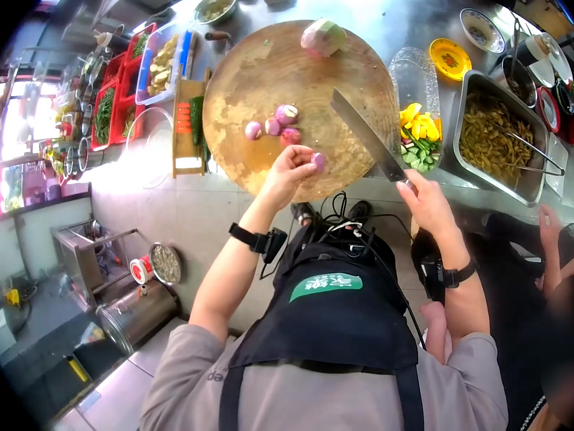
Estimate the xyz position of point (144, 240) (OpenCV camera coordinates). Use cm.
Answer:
(-144.0, 24.7, 187.4)

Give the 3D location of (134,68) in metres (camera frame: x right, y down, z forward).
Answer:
(-0.689, -0.643, 0.636)

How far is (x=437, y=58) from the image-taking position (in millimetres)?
389

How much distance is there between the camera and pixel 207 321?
0.327 meters

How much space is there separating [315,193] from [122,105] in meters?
0.906

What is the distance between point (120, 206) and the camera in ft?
6.331

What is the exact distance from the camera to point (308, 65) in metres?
0.428

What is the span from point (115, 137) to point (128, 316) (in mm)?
1481

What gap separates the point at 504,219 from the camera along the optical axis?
1066 mm

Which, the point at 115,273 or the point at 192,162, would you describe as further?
the point at 115,273

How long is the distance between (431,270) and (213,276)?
39.5 centimetres

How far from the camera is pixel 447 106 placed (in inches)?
17.04

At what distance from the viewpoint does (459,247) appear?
279 mm

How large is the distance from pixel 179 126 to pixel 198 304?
488mm

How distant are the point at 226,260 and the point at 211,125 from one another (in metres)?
0.354

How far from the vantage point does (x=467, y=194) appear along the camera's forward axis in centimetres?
116.1

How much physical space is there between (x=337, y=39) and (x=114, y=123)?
2.936ft

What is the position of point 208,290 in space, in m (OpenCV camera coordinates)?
(-0.135, 0.126, 0.341)

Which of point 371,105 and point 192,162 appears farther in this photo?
point 192,162

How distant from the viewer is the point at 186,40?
491 millimetres
